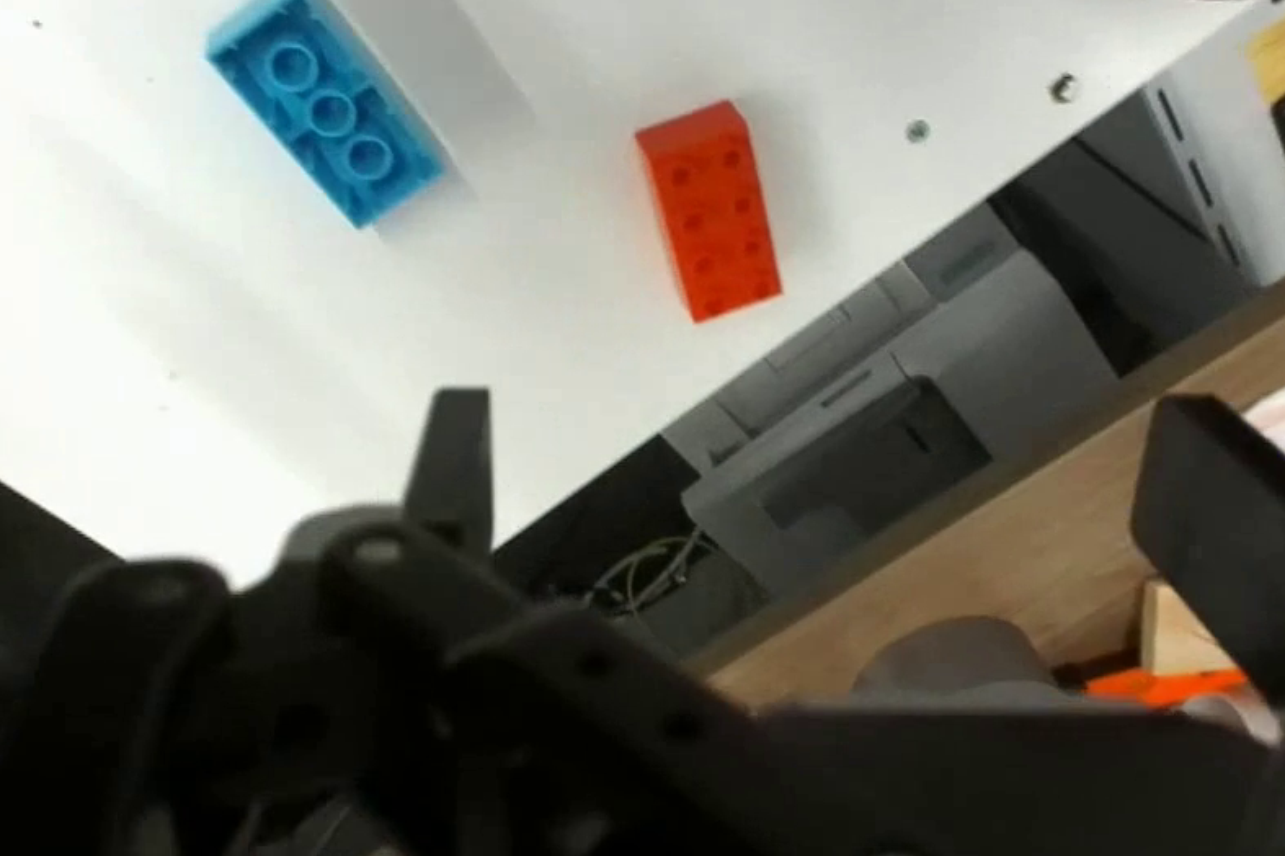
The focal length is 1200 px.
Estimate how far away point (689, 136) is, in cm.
36.0
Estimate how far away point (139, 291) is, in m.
0.372
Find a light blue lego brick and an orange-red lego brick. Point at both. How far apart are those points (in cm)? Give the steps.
Light blue lego brick: pixel (325, 98), depth ≈ 33.4 cm
Orange-red lego brick: pixel (709, 213), depth ≈ 36.6 cm
Gap across the image ≈ 11.4 cm
Depth gap = 36.6 - 33.4 = 3.2 cm
Distance = sqrt(gap across the image^2 + depth gap^2) = sqrt(11.4^2 + 3.2^2) = 11.8 cm
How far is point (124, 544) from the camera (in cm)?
42.1
